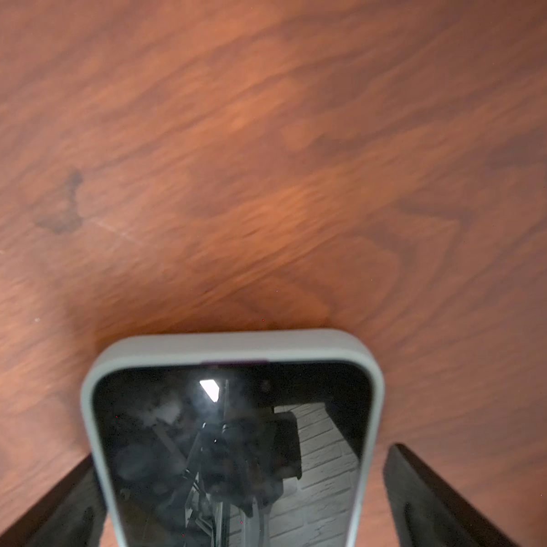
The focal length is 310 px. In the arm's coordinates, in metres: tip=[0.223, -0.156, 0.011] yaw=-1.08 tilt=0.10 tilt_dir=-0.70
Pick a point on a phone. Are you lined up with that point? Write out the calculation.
Phone: pixel (234, 449)
Where the gripper would land: (253, 454)
Offset right in the image ≈ -0.006 m
Offset up in the image ≈ 0.014 m
Image right, in the arm's axes = (cos(yaw), sin(yaw)) = (cos(-1.08), sin(-1.08)) = (0.471, -0.882)
Image up, in the arm's axes = (-sin(yaw), cos(yaw)) = (0.882, 0.471)
Move = offset right × image right + offset up × image up = -0.006 × (0.471, -0.882) + 0.014 × (0.882, 0.471) = (0.010, 0.012) m
Goal = tip + move = (0.223, -0.156) + (0.010, 0.012) = (0.233, -0.144) m
Length of the move = √(0.010² + 0.012²) = 0.016 m
Lined up (within 0.02 m)? 0.016 < 0.02, so yes
